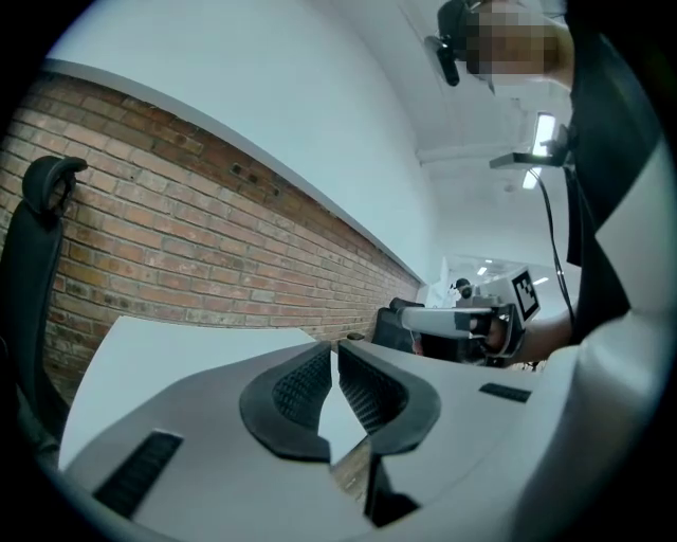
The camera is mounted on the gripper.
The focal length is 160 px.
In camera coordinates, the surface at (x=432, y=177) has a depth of 2.17 m.
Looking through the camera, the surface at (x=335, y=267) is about 1.01 m away.
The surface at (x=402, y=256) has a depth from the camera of 1.51 m.
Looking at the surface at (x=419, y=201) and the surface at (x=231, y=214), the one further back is the surface at (x=419, y=201).
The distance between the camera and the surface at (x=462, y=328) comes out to 0.14 m.
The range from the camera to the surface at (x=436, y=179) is 2.19 m.
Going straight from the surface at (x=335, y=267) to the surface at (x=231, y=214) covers 0.65 m.
